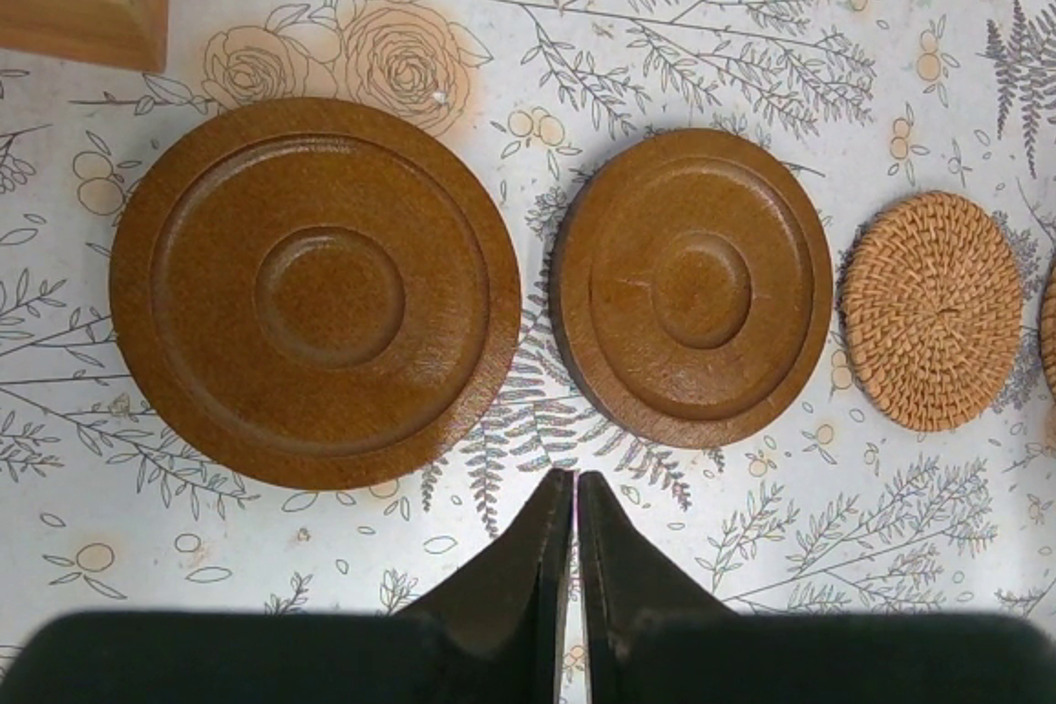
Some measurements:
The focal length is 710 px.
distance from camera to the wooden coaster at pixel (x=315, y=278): 20.0 cm
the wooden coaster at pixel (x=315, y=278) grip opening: 10.6 cm
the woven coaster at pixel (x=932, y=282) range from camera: 29.2 cm
